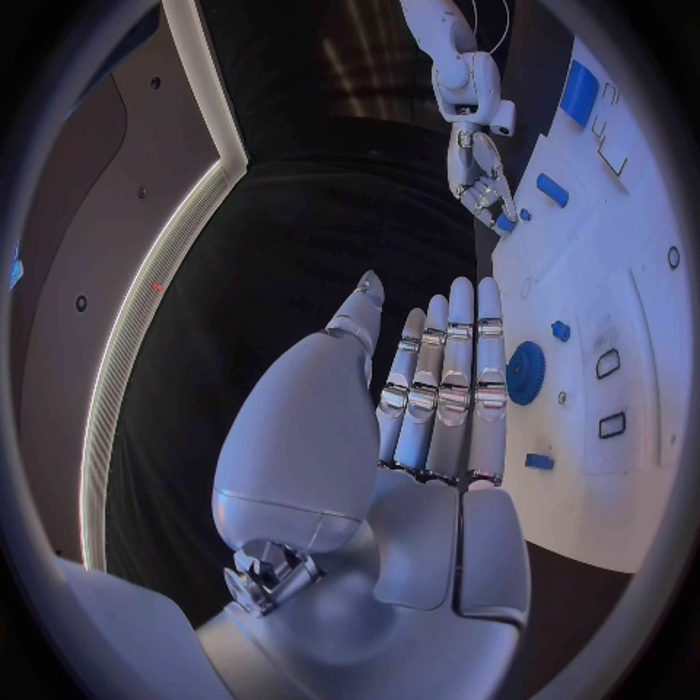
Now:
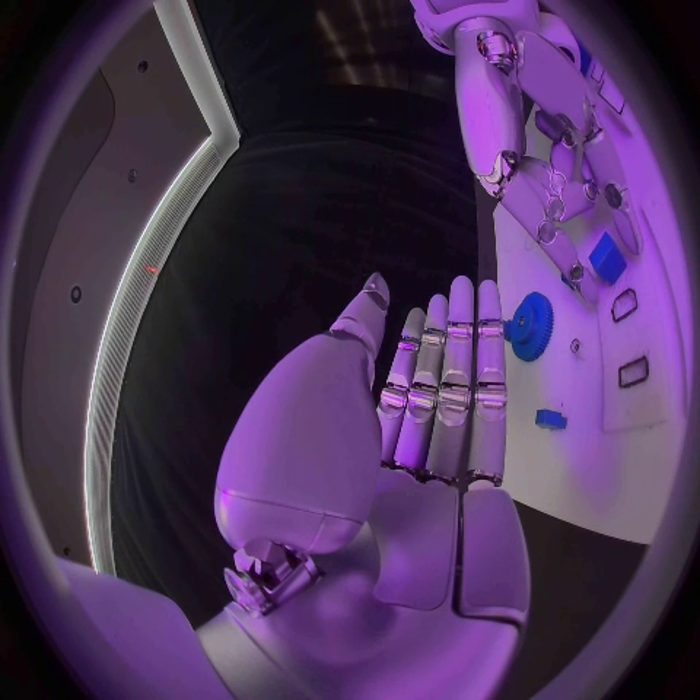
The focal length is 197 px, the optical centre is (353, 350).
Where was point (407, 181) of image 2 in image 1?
[409, 214]
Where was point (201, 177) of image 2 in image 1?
[209, 198]
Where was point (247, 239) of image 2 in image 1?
[252, 266]
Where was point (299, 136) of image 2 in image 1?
[305, 165]
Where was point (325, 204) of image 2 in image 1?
[330, 236]
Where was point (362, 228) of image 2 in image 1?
[365, 261]
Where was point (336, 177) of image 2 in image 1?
[340, 208]
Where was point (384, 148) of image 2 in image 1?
[387, 180]
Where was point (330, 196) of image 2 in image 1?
[334, 227]
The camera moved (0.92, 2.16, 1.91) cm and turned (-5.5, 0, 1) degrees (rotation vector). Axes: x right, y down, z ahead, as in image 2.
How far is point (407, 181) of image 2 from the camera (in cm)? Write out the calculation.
Match in image 1: (409, 214)
Lens distortion: too large to triangulate
Depth by eye ≈ 73.5 cm
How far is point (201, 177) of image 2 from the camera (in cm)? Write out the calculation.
Match in image 1: (209, 198)
Lens distortion: too large to triangulate
Depth by eye ≈ 93.7 cm
